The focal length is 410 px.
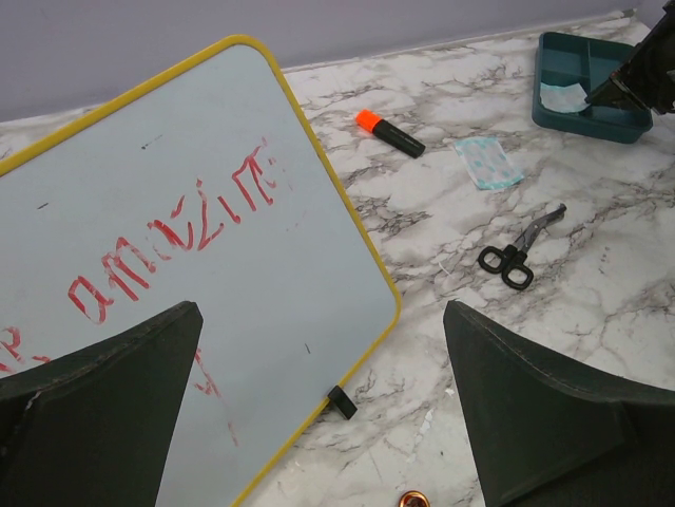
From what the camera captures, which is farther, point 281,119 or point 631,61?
point 631,61

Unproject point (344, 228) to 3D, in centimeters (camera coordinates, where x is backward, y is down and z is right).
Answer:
(-34.9, -2.5, 0.3)

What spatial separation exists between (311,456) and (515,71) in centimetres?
64.2

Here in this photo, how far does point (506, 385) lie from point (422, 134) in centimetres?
53.0

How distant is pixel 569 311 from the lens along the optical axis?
0.44 metres

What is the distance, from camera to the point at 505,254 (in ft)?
1.54

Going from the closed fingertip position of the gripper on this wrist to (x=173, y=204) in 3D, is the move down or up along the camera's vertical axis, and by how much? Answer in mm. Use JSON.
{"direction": "up", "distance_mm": 53}

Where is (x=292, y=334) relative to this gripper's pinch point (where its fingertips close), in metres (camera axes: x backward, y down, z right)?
(-0.180, 0.041, -0.032)

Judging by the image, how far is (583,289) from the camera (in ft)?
1.48

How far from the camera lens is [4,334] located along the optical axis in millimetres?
219

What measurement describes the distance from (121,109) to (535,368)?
0.832 feet

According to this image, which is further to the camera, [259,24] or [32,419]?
[259,24]

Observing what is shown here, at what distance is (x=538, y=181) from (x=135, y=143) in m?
0.48

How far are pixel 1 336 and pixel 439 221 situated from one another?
1.377ft

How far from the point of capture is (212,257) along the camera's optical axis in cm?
28.3

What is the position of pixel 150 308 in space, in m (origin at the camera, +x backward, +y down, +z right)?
(-0.262, 0.032, -0.122)

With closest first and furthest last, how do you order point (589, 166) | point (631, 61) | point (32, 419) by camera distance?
point (32, 419), point (631, 61), point (589, 166)

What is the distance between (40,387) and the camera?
75 mm

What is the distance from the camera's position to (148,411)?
110mm

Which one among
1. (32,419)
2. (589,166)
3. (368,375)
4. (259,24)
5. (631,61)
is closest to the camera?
(32,419)

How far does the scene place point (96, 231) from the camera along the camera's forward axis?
0.24 m

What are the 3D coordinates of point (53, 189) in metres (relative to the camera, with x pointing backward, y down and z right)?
(-0.225, -0.038, -0.158)

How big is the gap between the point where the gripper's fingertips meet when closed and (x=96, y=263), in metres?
0.17

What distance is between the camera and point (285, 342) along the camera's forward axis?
326mm

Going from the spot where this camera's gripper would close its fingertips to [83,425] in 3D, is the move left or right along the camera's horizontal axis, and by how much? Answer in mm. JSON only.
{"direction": "left", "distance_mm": 45}

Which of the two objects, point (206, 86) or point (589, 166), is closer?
point (206, 86)

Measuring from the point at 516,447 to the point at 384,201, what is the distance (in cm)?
43.9
